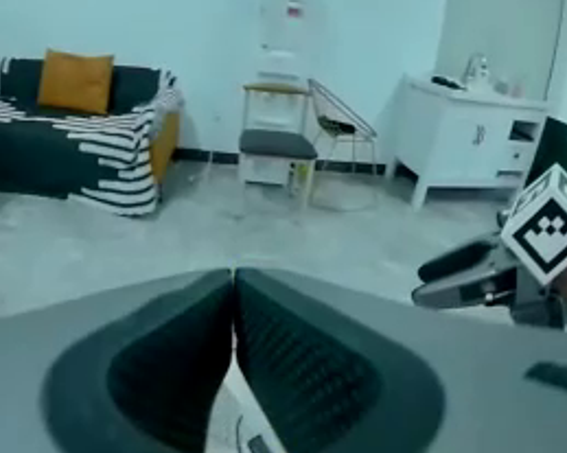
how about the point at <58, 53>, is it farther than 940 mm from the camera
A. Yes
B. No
A
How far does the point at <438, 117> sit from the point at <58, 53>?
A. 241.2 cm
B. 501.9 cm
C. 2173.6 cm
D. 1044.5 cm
A
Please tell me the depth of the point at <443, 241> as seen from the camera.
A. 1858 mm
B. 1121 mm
A
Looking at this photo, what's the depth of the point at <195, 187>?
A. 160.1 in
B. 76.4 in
B
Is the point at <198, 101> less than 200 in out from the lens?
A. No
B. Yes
B
